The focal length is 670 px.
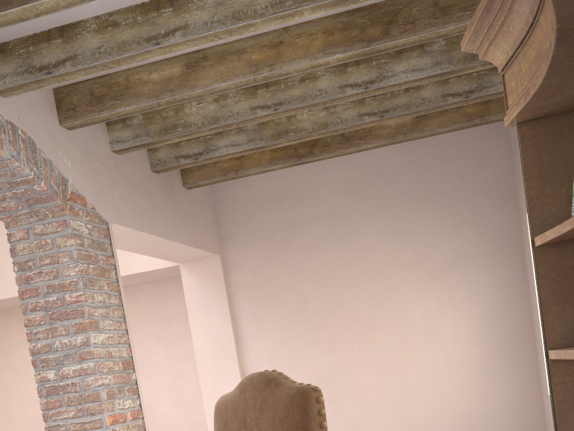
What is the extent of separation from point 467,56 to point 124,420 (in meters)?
2.82

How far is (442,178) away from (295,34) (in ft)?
7.73

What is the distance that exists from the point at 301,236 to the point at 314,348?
95 centimetres

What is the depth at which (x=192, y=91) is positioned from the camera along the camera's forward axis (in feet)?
12.8

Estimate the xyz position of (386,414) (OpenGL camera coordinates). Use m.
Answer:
(0.84, -1.64, -5.52)

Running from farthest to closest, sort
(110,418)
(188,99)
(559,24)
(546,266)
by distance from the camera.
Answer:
(188,99) > (110,418) > (546,266) > (559,24)

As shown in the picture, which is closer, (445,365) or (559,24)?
(559,24)

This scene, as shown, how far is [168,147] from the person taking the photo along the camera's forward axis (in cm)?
509

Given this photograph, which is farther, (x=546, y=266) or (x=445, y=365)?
(x=445, y=365)

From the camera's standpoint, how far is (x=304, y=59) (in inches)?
148

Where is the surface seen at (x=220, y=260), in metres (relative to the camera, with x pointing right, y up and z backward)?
(-0.58, -0.39, -6.05)

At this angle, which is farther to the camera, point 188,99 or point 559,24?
point 188,99

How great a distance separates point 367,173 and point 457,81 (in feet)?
4.67

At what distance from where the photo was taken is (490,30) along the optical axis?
68.1 inches

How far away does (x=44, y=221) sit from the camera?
3951 millimetres

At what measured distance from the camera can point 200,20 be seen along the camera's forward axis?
3.33 meters

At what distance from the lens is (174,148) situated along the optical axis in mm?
5072

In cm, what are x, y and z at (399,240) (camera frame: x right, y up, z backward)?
(93, -20, -573)

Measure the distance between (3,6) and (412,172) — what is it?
3.55 metres

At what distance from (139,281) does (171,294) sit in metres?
0.34

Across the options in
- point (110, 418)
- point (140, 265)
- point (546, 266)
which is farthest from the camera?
point (140, 265)

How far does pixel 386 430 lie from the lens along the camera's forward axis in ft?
18.0

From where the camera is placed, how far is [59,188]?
3903mm
